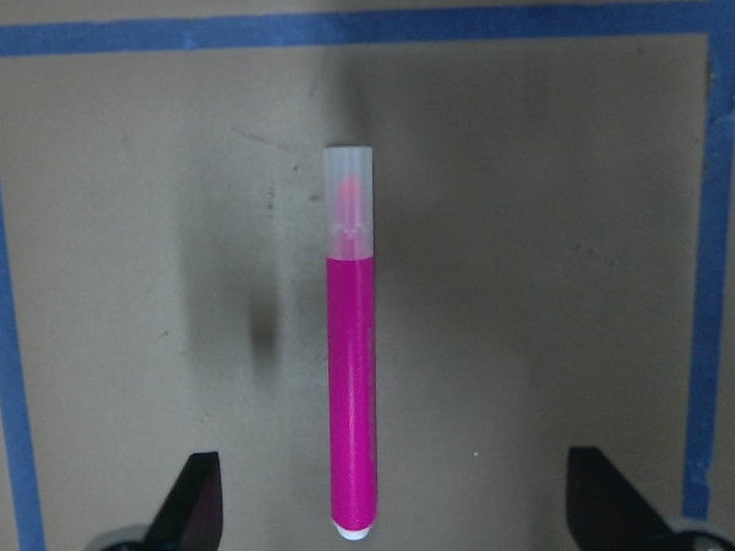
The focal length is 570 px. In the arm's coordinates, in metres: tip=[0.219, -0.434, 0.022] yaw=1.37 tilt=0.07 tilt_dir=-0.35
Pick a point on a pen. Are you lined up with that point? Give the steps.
Pen: pixel (347, 164)
Where the gripper would land: (383, 412)
Offset right in the image ≈ -0.011 m
Offset up in the image ≈ 0.084 m
Image right, in the arm's axes = (cos(yaw), sin(yaw)) = (cos(1.37), sin(1.37)) = (0.199, 0.980)
Image up, in the arm's axes = (-sin(yaw), cos(yaw)) = (-0.980, 0.199)
Move = offset right · image right + offset up · image up = -0.011 · (0.199, 0.980) + 0.084 · (-0.980, 0.199) = (-0.085, 0.006) m
Target = tip + move = (0.219, -0.434) + (-0.085, 0.006) = (0.134, -0.428) m
Distance to move = √((-0.085)² + 0.006²) = 0.085 m
Lined up (within 0.02 m)? 0.085 ≥ 0.02, so no
